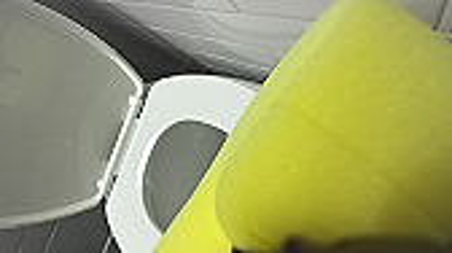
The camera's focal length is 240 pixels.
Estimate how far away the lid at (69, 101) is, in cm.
45.0
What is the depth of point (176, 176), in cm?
58.8
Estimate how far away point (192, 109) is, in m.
0.436
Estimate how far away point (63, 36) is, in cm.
39.6
